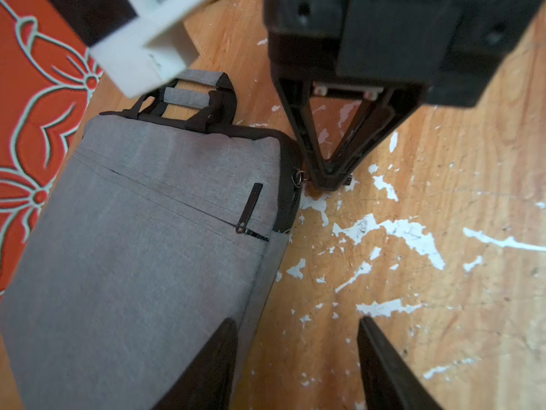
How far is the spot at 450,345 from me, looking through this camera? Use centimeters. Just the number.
11.8
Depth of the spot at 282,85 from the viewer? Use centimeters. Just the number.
8.6
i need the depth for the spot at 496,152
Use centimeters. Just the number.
12.7
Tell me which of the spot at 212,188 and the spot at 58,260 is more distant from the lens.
spot at 58,260
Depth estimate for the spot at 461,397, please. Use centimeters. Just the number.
11.1
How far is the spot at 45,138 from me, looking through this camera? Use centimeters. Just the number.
47.0
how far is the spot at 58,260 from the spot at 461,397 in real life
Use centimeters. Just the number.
37.1
